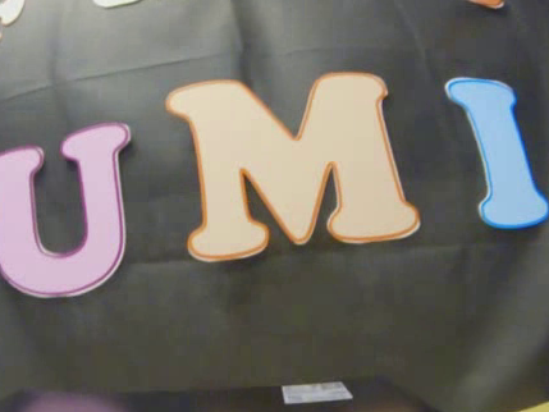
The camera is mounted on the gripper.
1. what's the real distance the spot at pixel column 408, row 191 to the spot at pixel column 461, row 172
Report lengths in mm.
110
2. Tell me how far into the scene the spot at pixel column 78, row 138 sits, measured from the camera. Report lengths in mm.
646
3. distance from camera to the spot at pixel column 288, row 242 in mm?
603
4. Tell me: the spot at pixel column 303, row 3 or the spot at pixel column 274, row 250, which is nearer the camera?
spot at pixel column 274, row 250
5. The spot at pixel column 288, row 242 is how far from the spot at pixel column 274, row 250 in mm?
24
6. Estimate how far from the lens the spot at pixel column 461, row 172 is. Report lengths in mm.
642
